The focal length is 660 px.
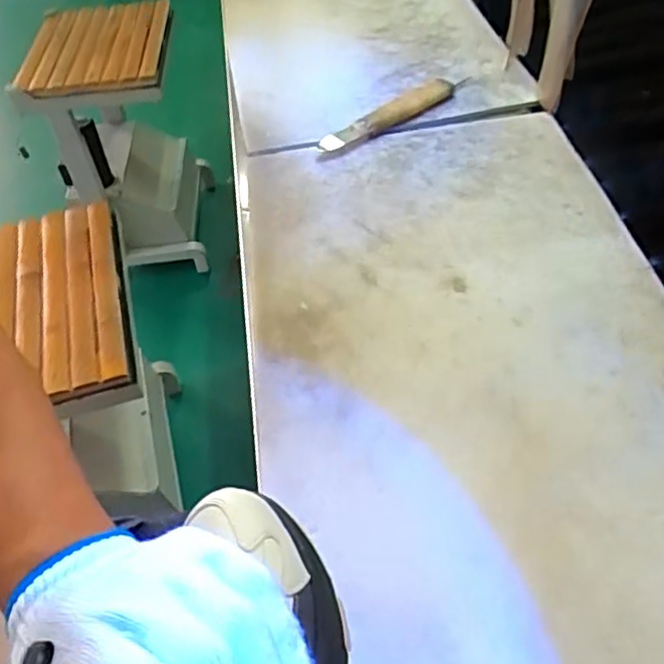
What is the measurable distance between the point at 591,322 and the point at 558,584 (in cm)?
18.3

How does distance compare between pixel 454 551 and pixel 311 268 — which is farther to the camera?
pixel 311 268

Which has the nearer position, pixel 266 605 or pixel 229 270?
pixel 266 605

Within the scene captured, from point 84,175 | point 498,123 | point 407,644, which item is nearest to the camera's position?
point 407,644

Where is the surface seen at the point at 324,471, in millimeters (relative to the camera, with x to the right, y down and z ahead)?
(-4, 84, 397)

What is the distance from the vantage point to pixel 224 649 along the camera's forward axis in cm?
23.7

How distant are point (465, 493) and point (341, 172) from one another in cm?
33.0

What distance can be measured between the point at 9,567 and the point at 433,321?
297 millimetres

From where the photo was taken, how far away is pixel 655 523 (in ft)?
1.190

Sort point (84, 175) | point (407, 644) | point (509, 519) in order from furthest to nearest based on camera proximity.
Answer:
point (84, 175), point (509, 519), point (407, 644)

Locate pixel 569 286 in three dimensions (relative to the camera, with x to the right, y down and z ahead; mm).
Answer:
(169, -32, 471)

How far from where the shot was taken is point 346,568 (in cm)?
35.8

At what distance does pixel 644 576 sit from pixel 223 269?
1488mm

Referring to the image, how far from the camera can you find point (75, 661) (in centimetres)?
22.6

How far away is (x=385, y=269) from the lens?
0.511m

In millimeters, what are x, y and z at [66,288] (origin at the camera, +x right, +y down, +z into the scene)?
(-384, -63, 950)

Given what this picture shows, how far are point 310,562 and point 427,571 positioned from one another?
6.7 centimetres

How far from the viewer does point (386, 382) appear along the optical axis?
43.7 centimetres

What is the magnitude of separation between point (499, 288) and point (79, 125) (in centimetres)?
115.0

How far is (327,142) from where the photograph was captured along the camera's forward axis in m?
0.619

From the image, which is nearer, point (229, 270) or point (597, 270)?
point (597, 270)

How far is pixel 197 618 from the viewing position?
24.7cm

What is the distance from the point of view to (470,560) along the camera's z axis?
14.01 inches
